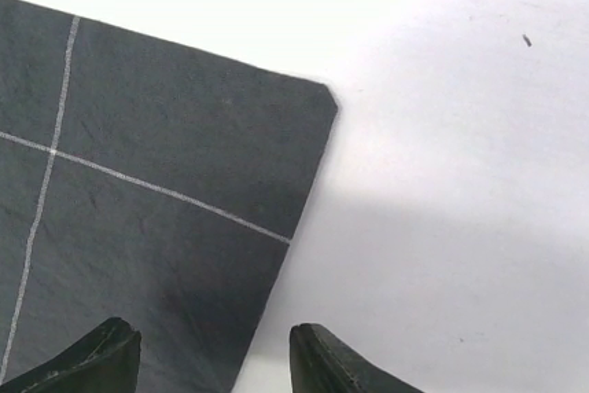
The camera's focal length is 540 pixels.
Is the fabric located at 15,173 less than 0.1 metres from where the fingers end?
A. No
B. Yes
-> B
